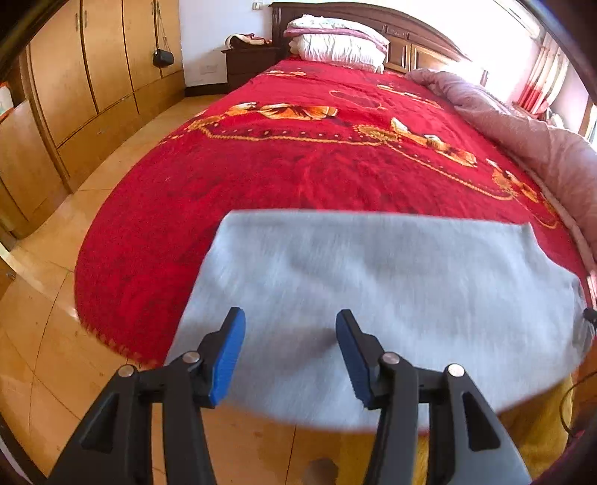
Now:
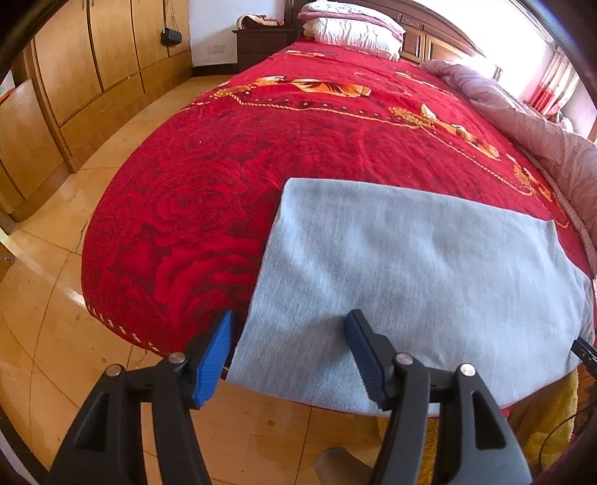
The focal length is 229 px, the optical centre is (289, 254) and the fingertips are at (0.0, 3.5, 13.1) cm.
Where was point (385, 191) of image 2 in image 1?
[313, 217]
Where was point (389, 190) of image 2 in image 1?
[318, 216]
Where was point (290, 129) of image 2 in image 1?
[244, 162]
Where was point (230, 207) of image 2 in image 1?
[179, 241]
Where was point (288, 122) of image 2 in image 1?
[244, 154]
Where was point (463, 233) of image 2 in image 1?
[402, 250]
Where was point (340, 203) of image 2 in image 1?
[268, 232]
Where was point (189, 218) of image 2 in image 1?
[149, 250]
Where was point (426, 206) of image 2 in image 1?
[358, 228]
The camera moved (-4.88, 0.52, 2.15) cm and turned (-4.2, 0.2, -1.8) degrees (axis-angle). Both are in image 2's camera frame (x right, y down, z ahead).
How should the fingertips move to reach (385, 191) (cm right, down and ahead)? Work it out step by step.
In image 1: (313, 217)
Lens distortion: too large to triangulate
Depth: about 14.9 cm
Right of the camera: about 6.9 cm
Down from the camera: about -4.5 cm
From the fingertips = (right, down, depth) - fingertips = (6.9, -4.5, 14.9) - (0.0, 3.5, 13.1) = (6.9, -8.0, 1.8) cm
Between the fingers? no
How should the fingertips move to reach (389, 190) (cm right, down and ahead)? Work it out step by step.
In image 1: (318, 216)
Lens distortion: too large to triangulate
Depth: about 15.0 cm
Right of the camera: about 7.3 cm
Down from the camera: about -4.7 cm
From the fingertips = (right, down, depth) - fingertips = (7.3, -4.7, 15.0) - (0.0, 3.5, 13.1) = (7.3, -8.2, 1.9) cm
Between the fingers? no
